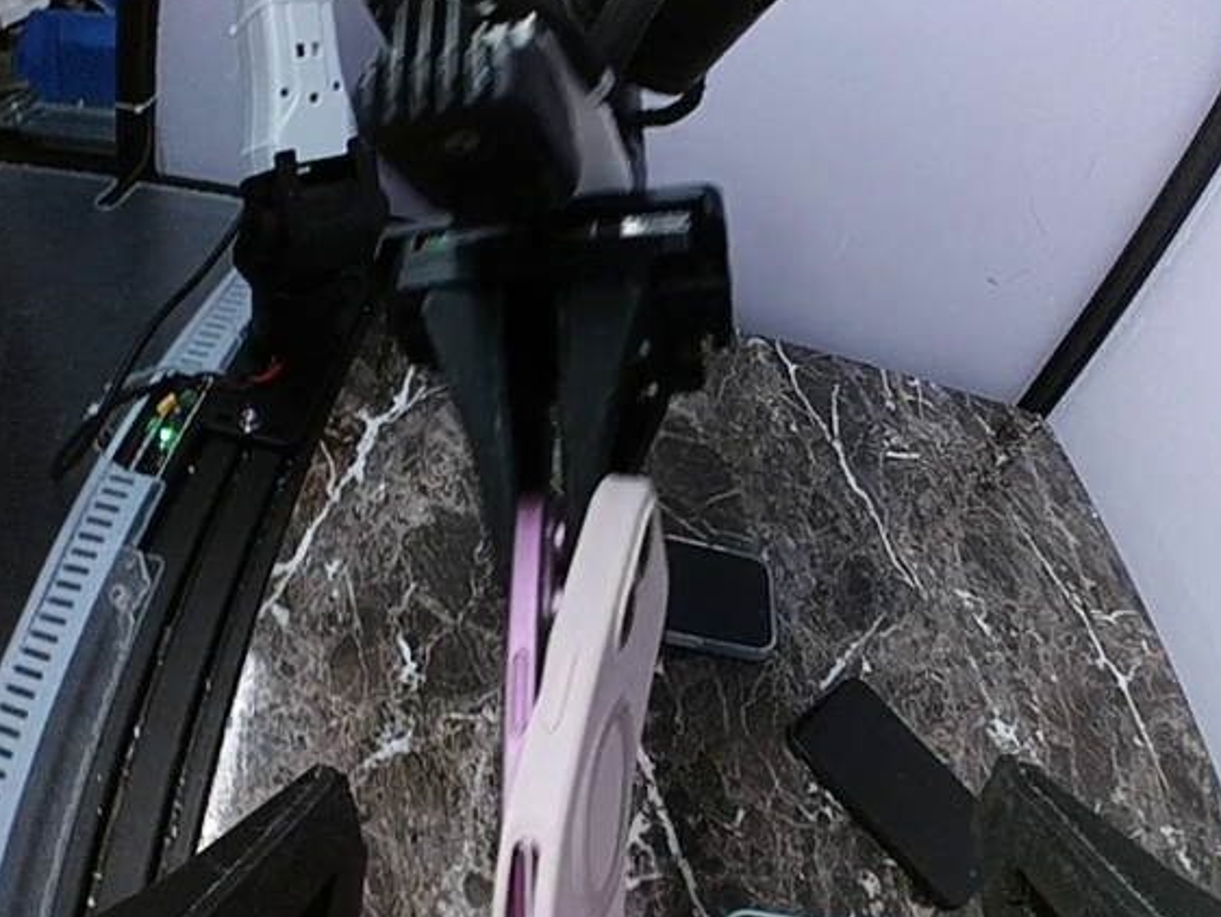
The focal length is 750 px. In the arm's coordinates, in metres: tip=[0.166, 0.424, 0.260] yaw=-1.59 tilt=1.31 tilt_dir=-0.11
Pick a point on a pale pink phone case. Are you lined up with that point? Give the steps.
Pale pink phone case: pixel (565, 828)
Where the gripper would land if lowered straight down: (582, 898)
Gap right in the picture ≈ -0.006 m
Gap up in the picture ≈ 0.012 m
Picture right, in the arm's axes = (cos(yaw), sin(yaw)) = (cos(-1.59), sin(-1.59)) = (-0.019, -1.000)
Picture up, in the arm's axes = (-sin(yaw), cos(yaw)) = (1.000, -0.019)
Move = gap right × picture right + gap up × picture up = -0.006 × (-0.019, -1.000) + 0.012 × (1.000, -0.019) = (0.012, 0.006) m
New position = tip + move = (0.166, 0.424) + (0.012, 0.006) = (0.178, 0.430) m
Distance to move = √(0.012² + 0.006²) = 0.013 m
Lined up (within 0.02 m)? 0.013 < 0.02, so yes
